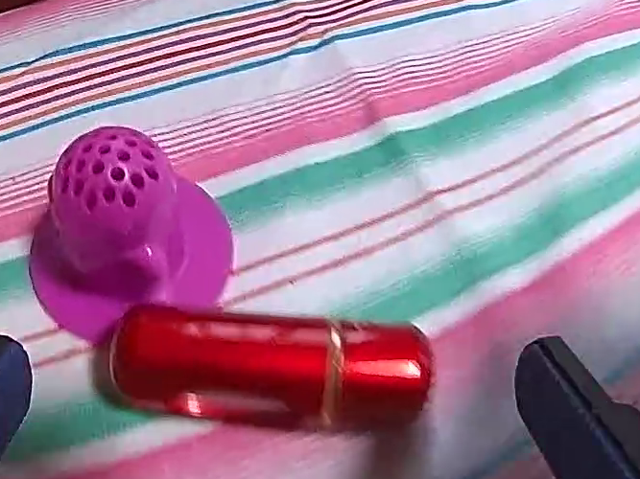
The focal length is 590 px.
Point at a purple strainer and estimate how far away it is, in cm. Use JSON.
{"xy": [128, 232], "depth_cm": 12.7}
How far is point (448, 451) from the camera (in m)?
0.129
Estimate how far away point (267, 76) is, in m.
0.202
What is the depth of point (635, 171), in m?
0.185
